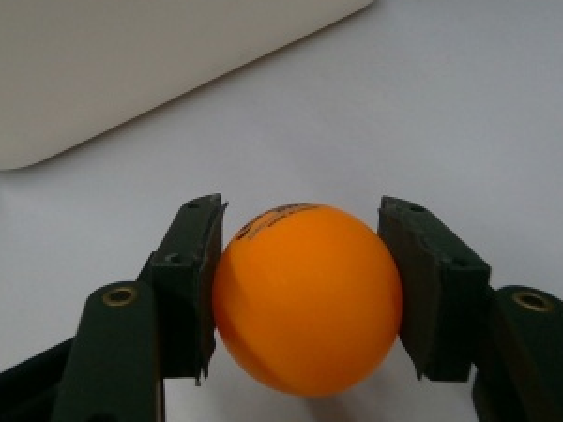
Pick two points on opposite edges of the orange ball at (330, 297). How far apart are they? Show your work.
Physical size ≈ 3.5 cm
Edges: (217, 320), (401, 283)
Apparent size = sqrt((401 - 217)^2 + (320 - 283)^2) = 188 px
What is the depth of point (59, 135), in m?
0.170
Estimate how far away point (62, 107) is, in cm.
16.2
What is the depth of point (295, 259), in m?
0.069
